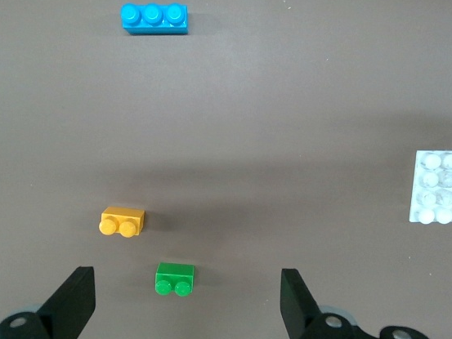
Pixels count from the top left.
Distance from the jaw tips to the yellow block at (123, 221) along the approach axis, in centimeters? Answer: 33.1cm
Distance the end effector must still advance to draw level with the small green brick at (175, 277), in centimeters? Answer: 34.6cm
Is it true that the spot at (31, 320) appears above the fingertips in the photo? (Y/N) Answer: N
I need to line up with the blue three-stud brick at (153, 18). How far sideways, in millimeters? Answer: 69mm left
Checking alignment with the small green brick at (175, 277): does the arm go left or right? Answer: Left
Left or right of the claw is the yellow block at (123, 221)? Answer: Left
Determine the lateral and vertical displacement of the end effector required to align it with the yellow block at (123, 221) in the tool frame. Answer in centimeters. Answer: 12.5cm left, 7.1cm down
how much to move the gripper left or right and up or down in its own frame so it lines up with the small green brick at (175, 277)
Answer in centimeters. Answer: 4.7cm left, 16.9cm down
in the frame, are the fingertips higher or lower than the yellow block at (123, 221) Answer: Lower
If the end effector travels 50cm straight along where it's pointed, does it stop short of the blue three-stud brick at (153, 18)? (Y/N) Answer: N
